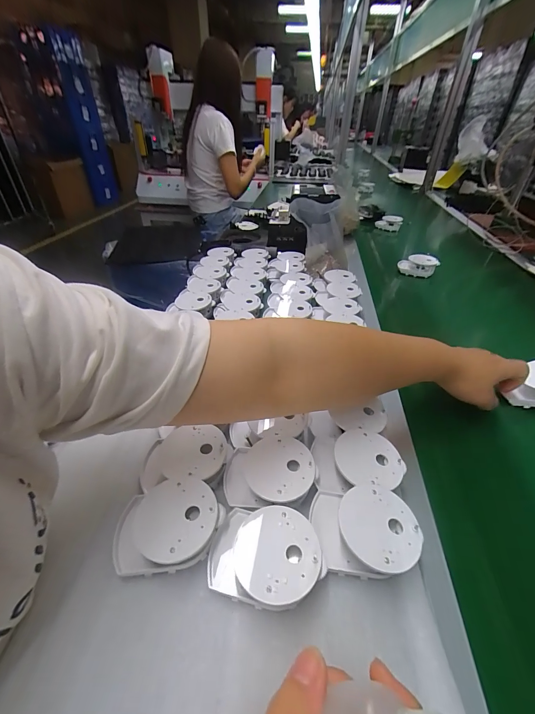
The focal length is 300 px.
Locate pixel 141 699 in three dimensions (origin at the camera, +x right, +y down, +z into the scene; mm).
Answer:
(-77, 210, 186)

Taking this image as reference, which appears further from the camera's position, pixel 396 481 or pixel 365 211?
pixel 365 211

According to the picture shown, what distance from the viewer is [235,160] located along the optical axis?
1454mm

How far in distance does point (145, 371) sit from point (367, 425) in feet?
0.757

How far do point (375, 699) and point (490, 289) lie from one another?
4.390 feet

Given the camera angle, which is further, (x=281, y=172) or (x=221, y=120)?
(x=281, y=172)

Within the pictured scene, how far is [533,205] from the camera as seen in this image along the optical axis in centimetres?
94.6

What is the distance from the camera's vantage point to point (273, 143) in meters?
1.984

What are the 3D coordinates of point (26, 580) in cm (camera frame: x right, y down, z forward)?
(-15.2, 14.1, 19.1)

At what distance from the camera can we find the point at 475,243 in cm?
108.8

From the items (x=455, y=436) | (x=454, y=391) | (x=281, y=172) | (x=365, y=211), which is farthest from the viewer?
(x=281, y=172)

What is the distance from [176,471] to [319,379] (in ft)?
0.500

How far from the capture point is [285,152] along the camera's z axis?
79.24 inches

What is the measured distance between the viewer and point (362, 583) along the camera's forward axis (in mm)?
235

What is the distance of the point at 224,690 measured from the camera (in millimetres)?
189

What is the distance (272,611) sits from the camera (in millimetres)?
220

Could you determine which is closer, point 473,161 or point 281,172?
point 473,161

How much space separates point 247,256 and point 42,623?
0.670 m

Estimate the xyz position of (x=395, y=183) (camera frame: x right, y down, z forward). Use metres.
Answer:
(0.758, -1.026, 1.793)

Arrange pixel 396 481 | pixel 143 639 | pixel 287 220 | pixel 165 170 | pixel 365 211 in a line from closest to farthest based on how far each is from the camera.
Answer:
pixel 143 639
pixel 396 481
pixel 287 220
pixel 365 211
pixel 165 170

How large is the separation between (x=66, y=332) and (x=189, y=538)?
17.2cm

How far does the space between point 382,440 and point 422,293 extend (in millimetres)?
1156

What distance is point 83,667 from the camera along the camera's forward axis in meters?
0.195
